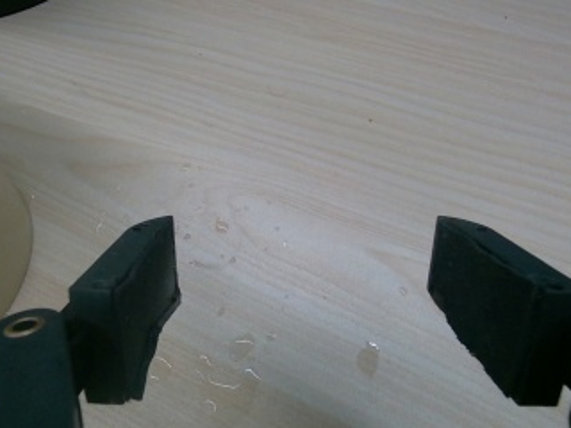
* **d_depth(the point at 368,47, the point at 536,282) (meters):** 0.203
* **camera depth of the point at 49,389 (meters):** 0.048
* **the point at 9,218 to the point at 536,282 straight line (meters):** 0.175
* **measured distance the point at 368,47 to the point at 84,97 (meters):** 0.189
* **sensor-to-point at 182,107 distance (meters):** 0.225
